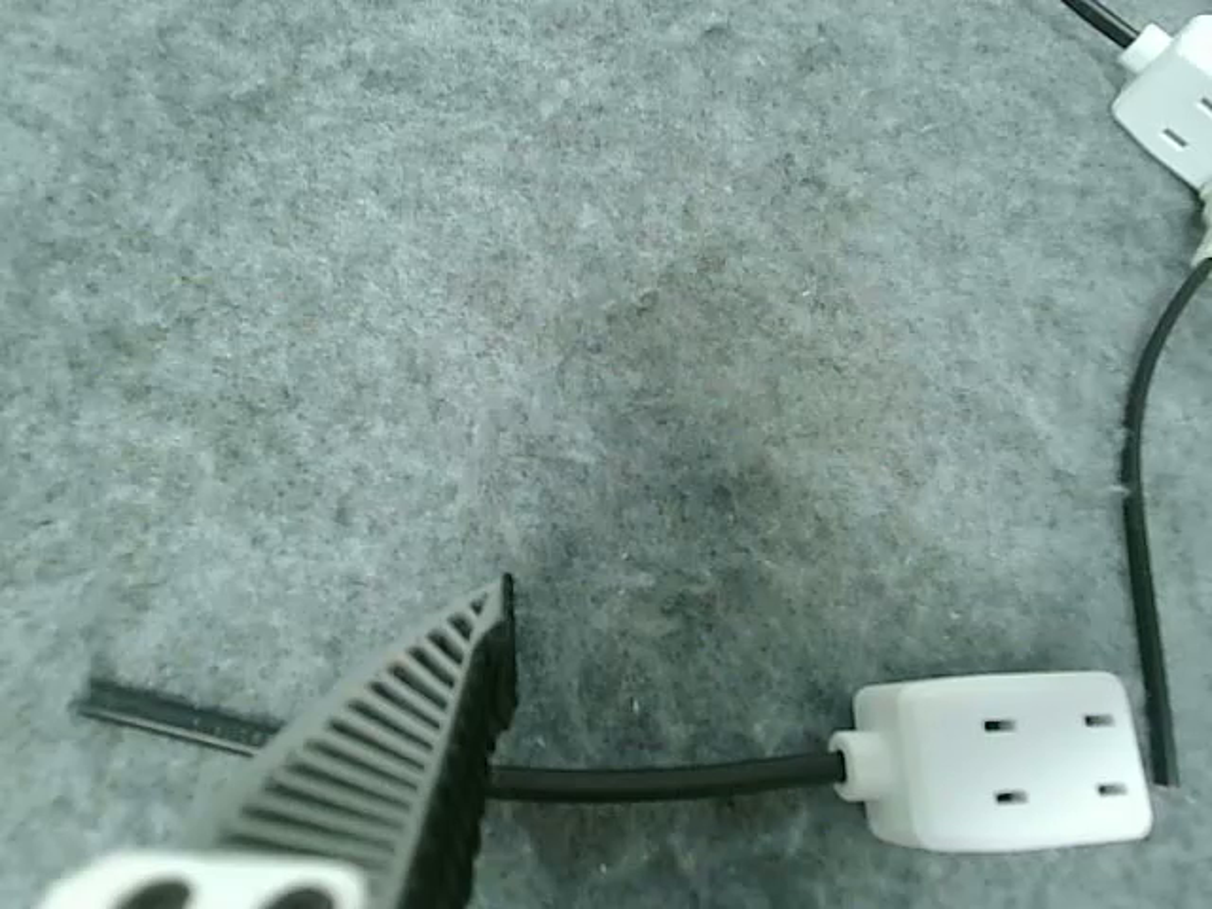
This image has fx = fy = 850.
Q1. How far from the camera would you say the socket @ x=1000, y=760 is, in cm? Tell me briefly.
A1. The estimated depth of the socket @ x=1000, y=760 from the camera is 15.0 cm.

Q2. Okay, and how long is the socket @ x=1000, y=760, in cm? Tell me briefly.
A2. Physically, the socket @ x=1000, y=760 is about 5.6 cm in length.

